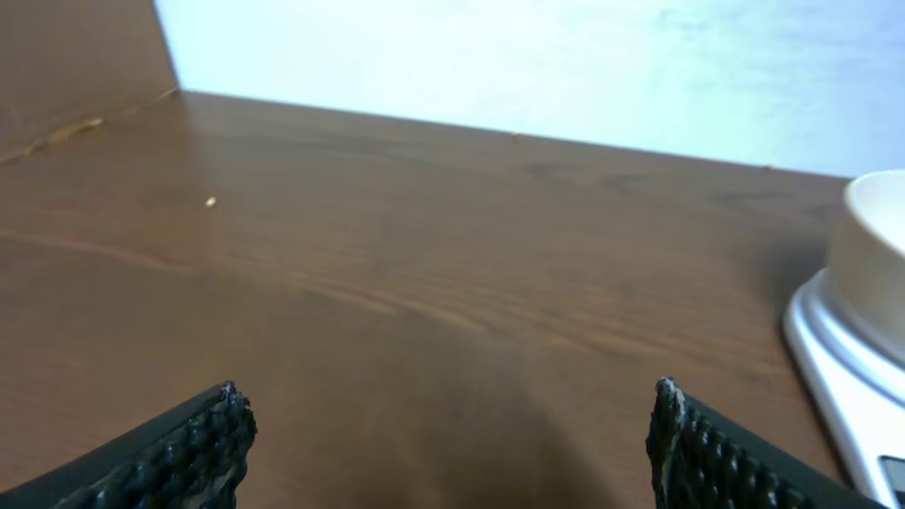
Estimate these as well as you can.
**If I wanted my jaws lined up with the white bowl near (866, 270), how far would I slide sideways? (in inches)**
right: 8.6 in

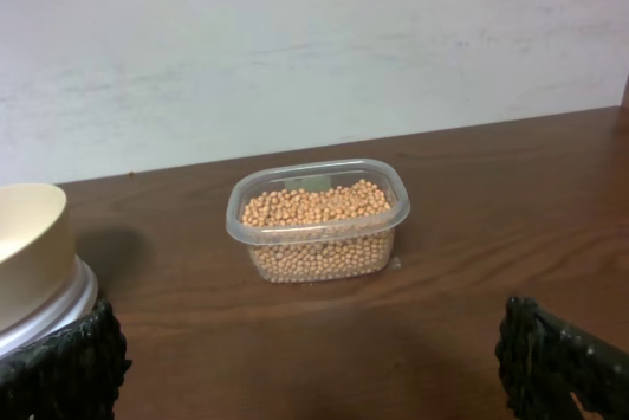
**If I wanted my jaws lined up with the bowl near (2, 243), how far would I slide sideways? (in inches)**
left: 11.8 in

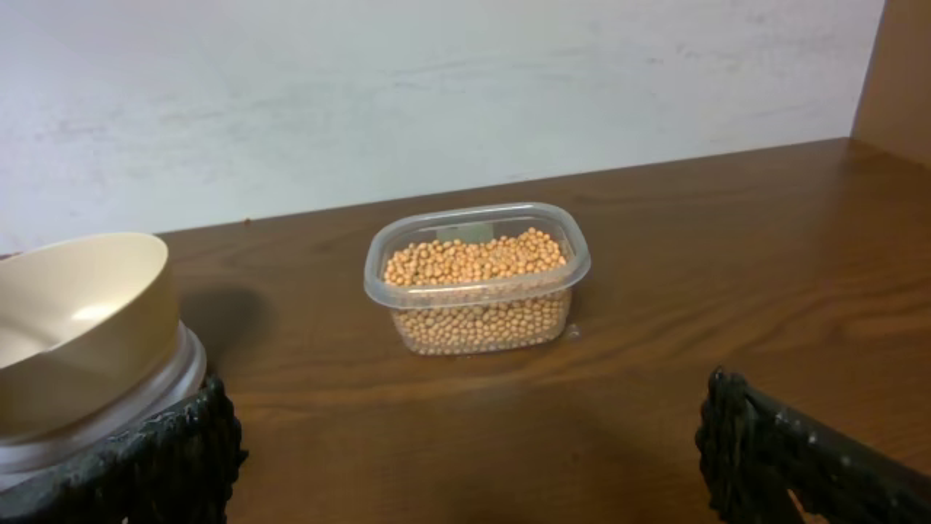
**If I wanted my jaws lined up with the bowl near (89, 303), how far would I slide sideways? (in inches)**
left: 11.8 in

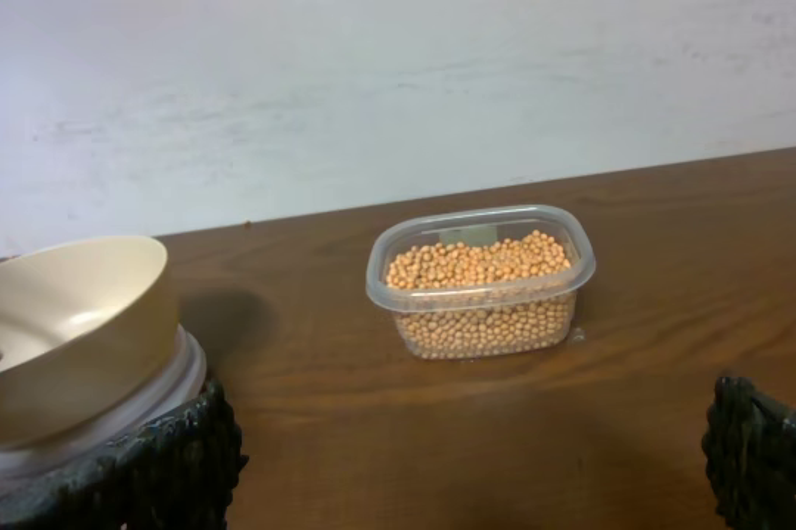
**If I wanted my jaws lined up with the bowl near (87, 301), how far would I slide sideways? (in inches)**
left: 11.7 in

